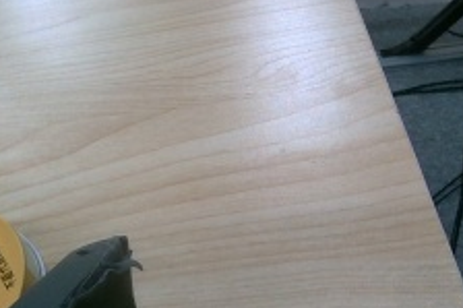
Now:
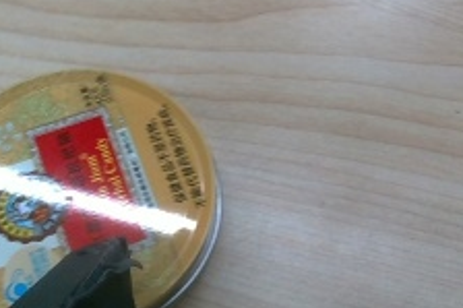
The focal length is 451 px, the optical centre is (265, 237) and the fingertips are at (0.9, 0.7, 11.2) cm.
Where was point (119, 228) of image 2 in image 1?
out of view
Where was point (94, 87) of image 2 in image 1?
out of view
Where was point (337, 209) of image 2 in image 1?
[186, 264]
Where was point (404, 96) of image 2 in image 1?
[230, 155]
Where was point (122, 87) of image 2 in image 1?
out of view
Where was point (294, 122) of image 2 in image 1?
[134, 208]
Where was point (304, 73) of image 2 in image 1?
[138, 169]
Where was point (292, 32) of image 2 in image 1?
[124, 144]
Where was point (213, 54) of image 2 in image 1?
[56, 182]
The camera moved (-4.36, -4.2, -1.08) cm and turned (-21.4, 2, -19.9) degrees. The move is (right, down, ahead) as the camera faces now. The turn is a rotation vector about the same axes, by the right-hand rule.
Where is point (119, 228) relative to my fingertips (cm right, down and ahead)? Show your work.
Same point in image 1: out of view, so can't triangulate
Depth: about 10.8 cm
Right of the camera = (x - centre x) * depth / focal length = (119 - 265) * 10.8 / 451 = -3.5 cm
Down from the camera = (y - centre y) * depth / focal length = (228 - 237) * 10.8 / 451 = -0.2 cm
From the fingertips = (right, down, depth) - fingertips = (-3.5, -0.2, 10.8) - (0.9, 0.7, 11.2) = (-4.4, -0.9, -0.4) cm
Between the fingers? maybe
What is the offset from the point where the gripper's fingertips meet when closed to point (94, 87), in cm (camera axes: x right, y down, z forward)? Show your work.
Same point in image 1: out of view, so can't triangulate
Depth: about 11.8 cm
Right of the camera = (x - centre x) * depth / focal length = (94 - 265) * 11.8 / 451 = -4.5 cm
Down from the camera = (y - centre y) * depth / focal length = (87 - 237) * 11.8 / 451 = -3.9 cm
From the fingertips = (right, down, depth) - fingertips = (-4.5, -3.9, 11.8) - (0.9, 0.7, 11.2) = (-5.4, -4.6, 0.6) cm
Between the fingers? no
